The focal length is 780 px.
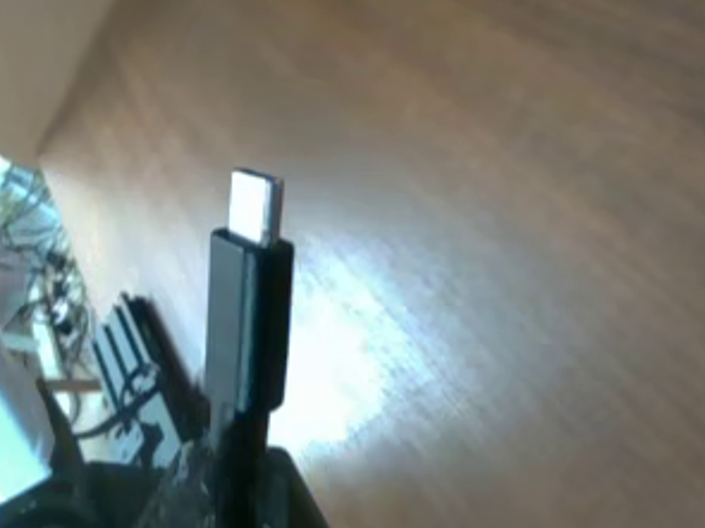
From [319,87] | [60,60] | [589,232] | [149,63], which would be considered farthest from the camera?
[60,60]

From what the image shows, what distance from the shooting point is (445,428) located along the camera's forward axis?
393 millimetres

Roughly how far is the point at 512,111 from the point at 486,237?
67 mm

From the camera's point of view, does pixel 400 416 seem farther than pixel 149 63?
No

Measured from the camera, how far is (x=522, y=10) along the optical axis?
0.42 meters

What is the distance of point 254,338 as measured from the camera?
0.298 feet

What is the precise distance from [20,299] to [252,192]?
2750 mm

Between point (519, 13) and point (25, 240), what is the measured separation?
7.833ft

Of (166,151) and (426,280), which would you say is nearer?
(426,280)

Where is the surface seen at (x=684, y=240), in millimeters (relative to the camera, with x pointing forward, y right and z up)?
(333, 132, 11)

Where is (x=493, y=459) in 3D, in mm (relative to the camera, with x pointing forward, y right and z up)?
(371, 62, -88)

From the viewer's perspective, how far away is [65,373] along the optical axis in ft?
7.47

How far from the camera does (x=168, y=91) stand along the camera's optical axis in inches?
26.55

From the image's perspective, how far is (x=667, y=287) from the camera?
1.096 ft

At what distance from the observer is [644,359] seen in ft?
1.09

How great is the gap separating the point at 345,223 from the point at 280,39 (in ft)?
0.58

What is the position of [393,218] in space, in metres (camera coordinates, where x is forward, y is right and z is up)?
(0.449, 0.022, 0.027)

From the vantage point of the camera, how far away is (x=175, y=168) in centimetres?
63.4

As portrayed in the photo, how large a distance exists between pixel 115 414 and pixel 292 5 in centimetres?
32.7

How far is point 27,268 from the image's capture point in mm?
2531

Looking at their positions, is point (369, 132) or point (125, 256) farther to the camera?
point (125, 256)

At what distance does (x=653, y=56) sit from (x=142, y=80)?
499 millimetres

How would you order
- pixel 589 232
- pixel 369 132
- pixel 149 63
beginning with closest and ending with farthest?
pixel 589 232, pixel 369 132, pixel 149 63
